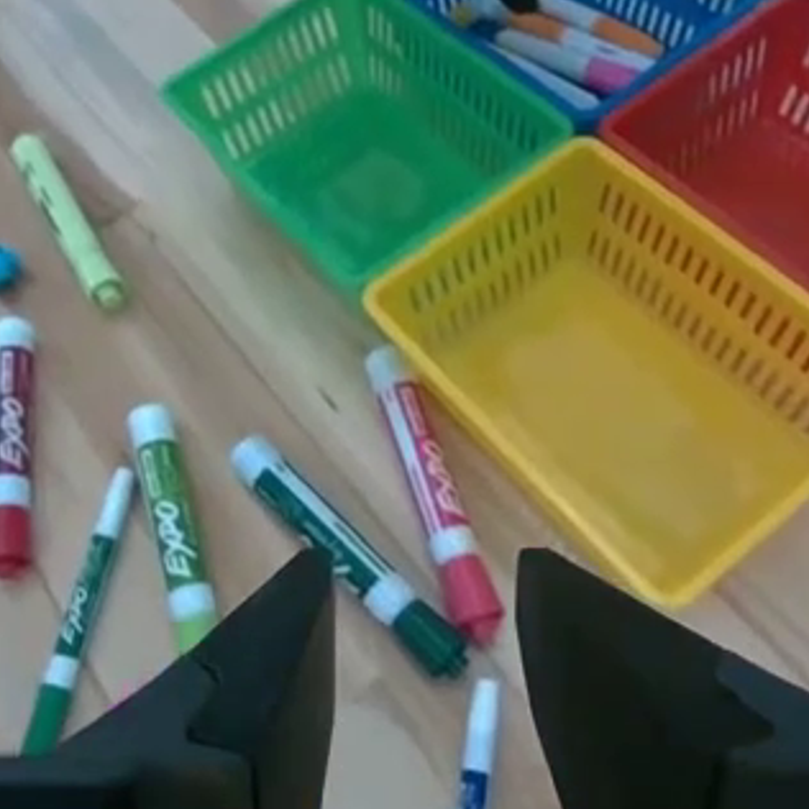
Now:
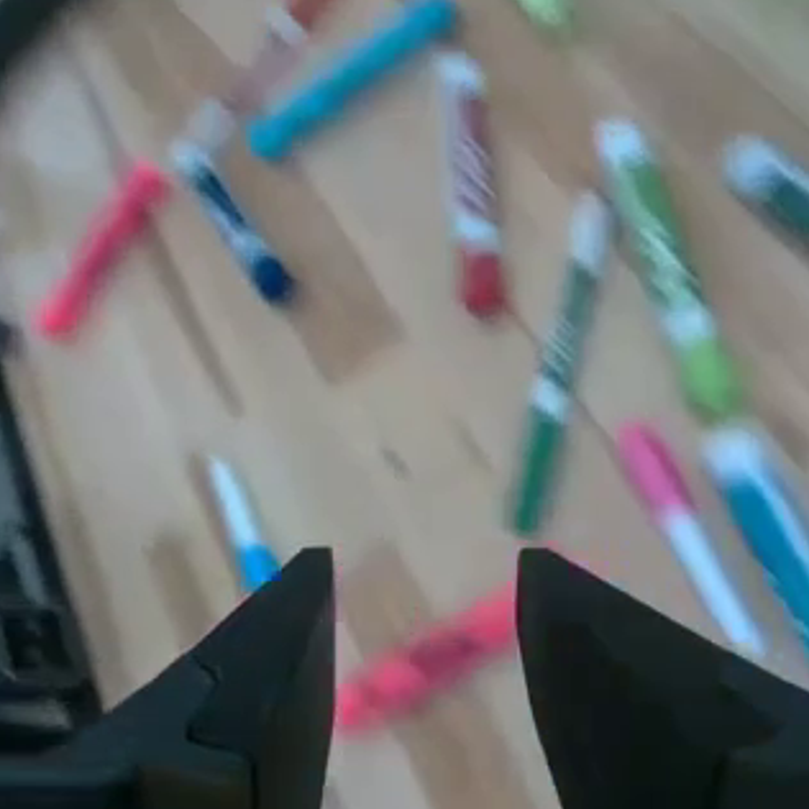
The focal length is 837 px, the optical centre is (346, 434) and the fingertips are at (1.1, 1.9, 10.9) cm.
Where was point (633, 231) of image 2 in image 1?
[152, 505]
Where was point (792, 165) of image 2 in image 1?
[285, 462]
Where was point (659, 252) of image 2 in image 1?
[168, 527]
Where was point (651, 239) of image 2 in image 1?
[163, 514]
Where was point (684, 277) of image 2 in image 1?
[189, 553]
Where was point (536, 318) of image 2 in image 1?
[60, 585]
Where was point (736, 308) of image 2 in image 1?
[230, 586]
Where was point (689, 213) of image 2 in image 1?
[200, 492]
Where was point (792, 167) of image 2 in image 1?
[280, 464]
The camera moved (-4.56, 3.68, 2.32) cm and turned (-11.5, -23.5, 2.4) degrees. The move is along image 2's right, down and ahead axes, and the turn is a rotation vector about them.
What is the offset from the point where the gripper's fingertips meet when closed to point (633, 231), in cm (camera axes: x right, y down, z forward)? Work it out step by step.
In image 1: (152, 505)
Lens distortion: small
Corrected for the turn = (152, 505) rotated by (11.5, 23.5, -2.4) degrees = (501, 335)
Parallax in x = 501 - 633 = -132 px
Pixels from centre = 501 - 346 = 155 px
Depth = (focal length × move right - pixels from centre × move ahead) / parallax = (837 × (-4.56) - 155 × 2.32) / (-132) = (-3816.72 - 359.6) / (-132) = -4176.32 / (-132) = 31.6 cm
Right of the camera = (x - centre x) × depth / focal length = (633 - 346) × 31.6 / 837 = 10.8 cm
Down from the camera = (y - centre y) × depth / focal length = (231 - 434) × 31.6 / 837 = -7.7 cm
From the fingertips = (right, down, depth) - fingertips = (10.8, -7.7, 31.6) - (1.1, 1.9, 10.9) = (9.7, -9.6, 20.7) cm
Would the fingertips close on that exact spot? no
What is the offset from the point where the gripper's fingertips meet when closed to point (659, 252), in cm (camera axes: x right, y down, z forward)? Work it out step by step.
In image 1: (168, 527)
Lens distortion: small
Corrected for the turn = (168, 527) rotated by (11.5, 23.5, -2.4) degrees = (518, 356)
Parallax in x = 518 - 659 = -141 px
Pixels from centre = 518 - 346 = 172 px
Depth = (focal length × move right - pixels from centre × move ahead) / parallax = (837 × (-4.56) - 172 × 2.32) / (-141) = (-3816.72 - 399.04) / (-141) = -4215.76 / (-141) = 29.9 cm
Right of the camera = (x - centre x) × depth / focal length = (659 - 346) × 29.9 / 837 = 11.2 cm
Down from the camera = (y - centre y) × depth / focal length = (252 - 434) × 29.9 / 837 = -6.5 cm
From the fingertips = (right, down, depth) - fingertips = (11.2, -6.5, 29.9) - (1.1, 1.9, 10.9) = (10.1, -8.4, 19.0) cm
Would the fingertips close on that exact spot? no
